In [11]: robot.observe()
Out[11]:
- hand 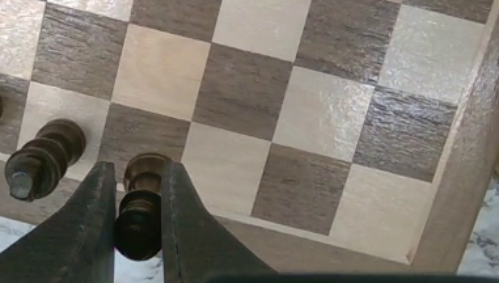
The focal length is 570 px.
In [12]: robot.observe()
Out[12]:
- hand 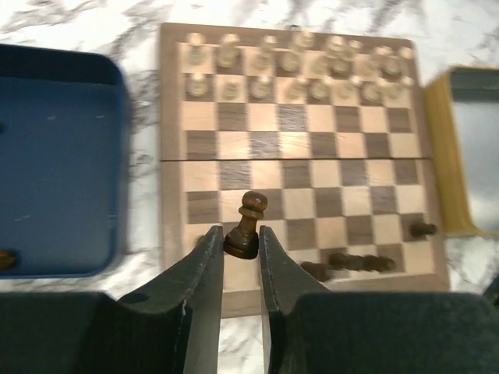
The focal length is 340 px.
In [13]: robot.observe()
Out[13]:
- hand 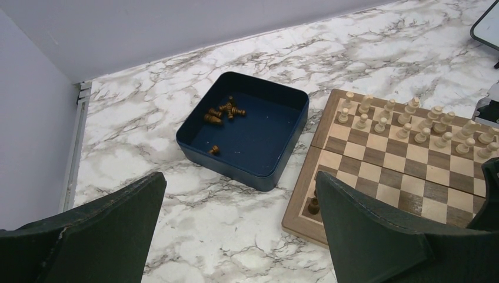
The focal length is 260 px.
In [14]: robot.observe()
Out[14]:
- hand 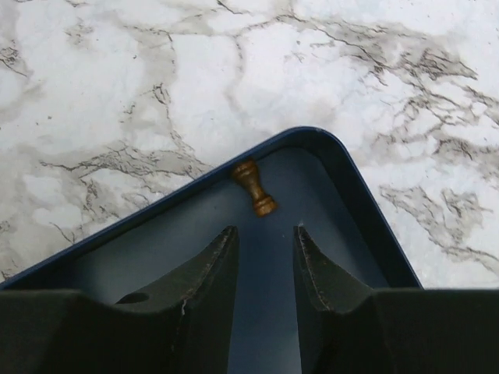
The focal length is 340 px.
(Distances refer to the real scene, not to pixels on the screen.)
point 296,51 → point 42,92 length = 155 mm
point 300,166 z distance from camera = 203 mm
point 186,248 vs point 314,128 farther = point 186,248
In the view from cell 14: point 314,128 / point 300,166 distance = 55 mm
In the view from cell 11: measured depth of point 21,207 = 211 mm
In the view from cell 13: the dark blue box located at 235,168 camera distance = 391 mm
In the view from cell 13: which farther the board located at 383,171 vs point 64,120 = point 64,120
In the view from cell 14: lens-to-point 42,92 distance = 212 mm
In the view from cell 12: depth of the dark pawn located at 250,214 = 138 mm
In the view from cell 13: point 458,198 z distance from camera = 358 mm
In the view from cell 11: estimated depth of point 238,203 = 218 mm
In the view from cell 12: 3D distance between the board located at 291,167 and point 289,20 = 186 mm
